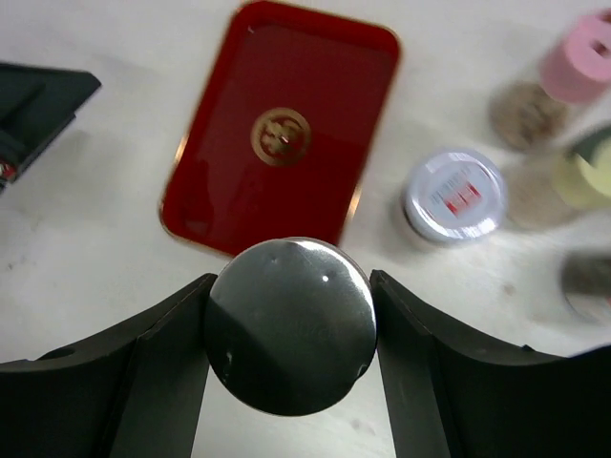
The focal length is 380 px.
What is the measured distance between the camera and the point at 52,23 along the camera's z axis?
0.399 metres

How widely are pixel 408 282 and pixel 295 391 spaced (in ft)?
0.765

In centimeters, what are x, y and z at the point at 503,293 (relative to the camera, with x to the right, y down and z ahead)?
(16.6, 5.2, 31.5)

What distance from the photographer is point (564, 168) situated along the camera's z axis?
0.230m

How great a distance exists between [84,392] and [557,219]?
31.0cm

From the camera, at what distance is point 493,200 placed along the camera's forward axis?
0.233 metres

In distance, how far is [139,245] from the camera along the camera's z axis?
1.176 ft

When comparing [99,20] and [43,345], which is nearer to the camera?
[43,345]

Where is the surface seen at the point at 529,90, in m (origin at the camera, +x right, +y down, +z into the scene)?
(0.190, -0.122, 0.318)

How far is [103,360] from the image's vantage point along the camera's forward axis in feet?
0.223

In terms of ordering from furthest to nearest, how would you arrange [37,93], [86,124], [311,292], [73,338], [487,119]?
1. [86,124]
2. [73,338]
3. [487,119]
4. [37,93]
5. [311,292]

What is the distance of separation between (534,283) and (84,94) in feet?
1.232

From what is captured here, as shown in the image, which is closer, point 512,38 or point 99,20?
point 512,38

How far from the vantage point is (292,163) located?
0.348 metres

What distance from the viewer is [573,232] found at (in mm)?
313

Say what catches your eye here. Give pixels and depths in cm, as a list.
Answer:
- silver-capped bottle (287, 335): 11.0 cm
- white-capped bottle (452, 193): 23.6 cm

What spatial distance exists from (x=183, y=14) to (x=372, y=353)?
0.401 metres

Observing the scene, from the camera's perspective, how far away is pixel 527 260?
0.315 metres
